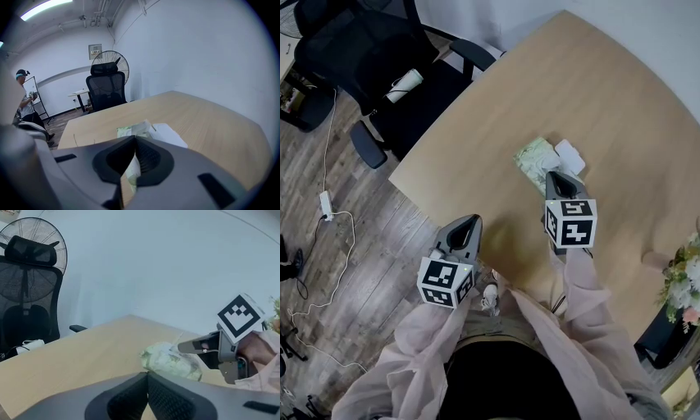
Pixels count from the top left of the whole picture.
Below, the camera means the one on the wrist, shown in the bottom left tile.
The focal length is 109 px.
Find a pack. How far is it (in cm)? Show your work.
Position in the image: (170, 360)
Opposite edges: (141, 354), (200, 364)
Size in pixels = √((200 - 141)² + (364 - 354)²) = 60 px
Real size ≈ 15.8 cm
Depth = focal length · real size / size in pixels = 109 · 15.8 / 60 = 28.7 cm
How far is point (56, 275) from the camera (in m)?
0.641
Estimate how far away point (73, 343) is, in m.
0.292
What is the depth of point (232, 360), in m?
0.152
